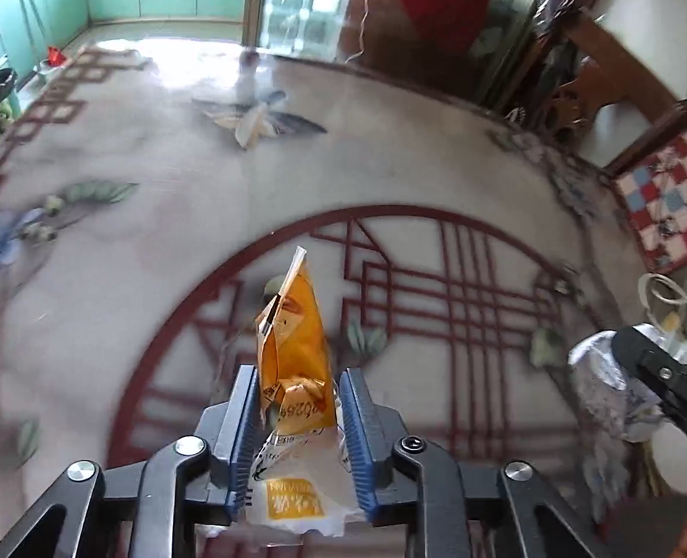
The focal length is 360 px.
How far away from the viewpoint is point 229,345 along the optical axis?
8.02 inches

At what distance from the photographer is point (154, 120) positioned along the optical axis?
0.908ft

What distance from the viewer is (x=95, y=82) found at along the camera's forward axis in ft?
0.940

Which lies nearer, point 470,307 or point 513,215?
point 470,307

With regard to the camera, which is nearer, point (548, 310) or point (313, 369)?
point (313, 369)

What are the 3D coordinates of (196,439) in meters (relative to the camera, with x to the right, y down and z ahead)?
(-0.033, 0.038, 0.074)

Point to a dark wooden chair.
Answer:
(617, 87)

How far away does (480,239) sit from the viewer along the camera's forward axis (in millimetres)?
303

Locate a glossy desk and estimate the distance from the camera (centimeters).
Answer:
(127, 258), 21.0 centimeters

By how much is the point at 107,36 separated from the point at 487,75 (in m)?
2.295

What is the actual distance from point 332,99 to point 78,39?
2527 mm

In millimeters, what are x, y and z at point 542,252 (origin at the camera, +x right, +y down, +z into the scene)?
(199, -26, 321)

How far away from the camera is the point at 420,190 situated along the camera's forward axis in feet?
1.022

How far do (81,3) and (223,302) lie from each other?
2694mm

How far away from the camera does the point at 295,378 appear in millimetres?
100

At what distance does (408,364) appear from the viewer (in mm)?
228

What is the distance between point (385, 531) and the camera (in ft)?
0.567

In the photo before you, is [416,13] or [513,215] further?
[416,13]

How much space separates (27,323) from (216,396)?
0.457 feet
